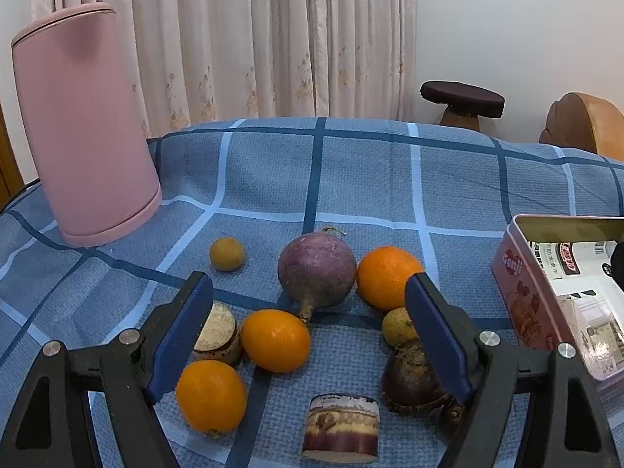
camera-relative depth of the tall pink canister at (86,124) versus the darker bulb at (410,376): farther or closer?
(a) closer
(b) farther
b
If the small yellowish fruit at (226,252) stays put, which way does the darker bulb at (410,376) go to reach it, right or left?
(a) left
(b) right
a
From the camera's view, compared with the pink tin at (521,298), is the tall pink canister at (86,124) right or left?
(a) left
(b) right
a
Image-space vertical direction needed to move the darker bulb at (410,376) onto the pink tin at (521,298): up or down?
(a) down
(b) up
b
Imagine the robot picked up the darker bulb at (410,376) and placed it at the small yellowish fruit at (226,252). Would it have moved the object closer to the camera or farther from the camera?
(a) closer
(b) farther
b
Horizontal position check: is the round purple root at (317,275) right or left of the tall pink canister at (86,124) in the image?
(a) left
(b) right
b
